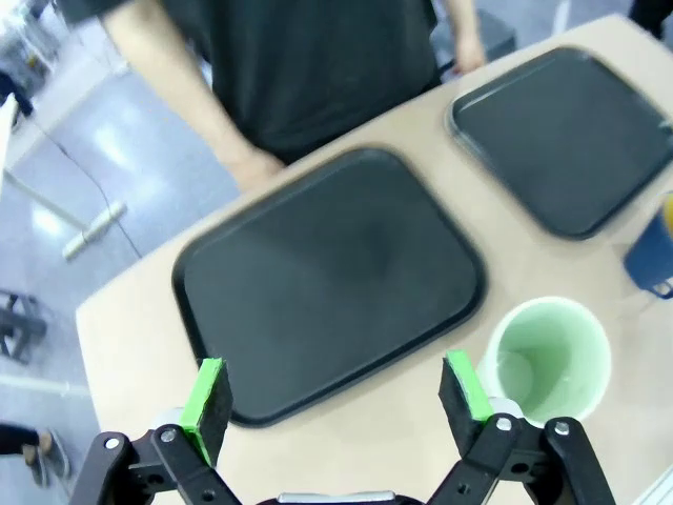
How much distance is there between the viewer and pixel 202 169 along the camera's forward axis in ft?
5.725

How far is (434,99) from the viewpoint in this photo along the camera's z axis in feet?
1.693

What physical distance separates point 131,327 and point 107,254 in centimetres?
151.8

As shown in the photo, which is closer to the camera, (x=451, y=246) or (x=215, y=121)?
(x=451, y=246)

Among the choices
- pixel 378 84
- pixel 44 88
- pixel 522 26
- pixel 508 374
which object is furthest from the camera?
pixel 44 88

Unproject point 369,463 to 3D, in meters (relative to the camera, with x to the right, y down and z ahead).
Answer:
(0.035, 0.209, 0.351)

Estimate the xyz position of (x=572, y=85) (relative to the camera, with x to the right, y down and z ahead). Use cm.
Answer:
(37.3, -27.3, 47.4)

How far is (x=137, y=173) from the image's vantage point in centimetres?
186.8

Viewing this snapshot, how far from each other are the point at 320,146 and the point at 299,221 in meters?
0.149

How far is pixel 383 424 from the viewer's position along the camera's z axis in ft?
1.196

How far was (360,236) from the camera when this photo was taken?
0.449 m

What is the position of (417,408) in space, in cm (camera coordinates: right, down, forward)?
(8.4, 15.3, 36.4)

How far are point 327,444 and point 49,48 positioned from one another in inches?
169.89

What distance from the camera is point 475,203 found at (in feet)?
1.433

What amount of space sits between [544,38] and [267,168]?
1958 mm

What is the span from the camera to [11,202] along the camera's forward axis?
7.243ft

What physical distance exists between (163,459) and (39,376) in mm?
2176

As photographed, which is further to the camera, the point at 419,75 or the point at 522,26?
the point at 522,26

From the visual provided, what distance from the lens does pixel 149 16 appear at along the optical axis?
355 millimetres

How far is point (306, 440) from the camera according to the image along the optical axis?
1.224ft

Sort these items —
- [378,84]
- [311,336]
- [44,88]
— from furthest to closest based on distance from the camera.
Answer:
[44,88]
[378,84]
[311,336]

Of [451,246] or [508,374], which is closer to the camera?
[508,374]

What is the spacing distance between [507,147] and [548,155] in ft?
0.190
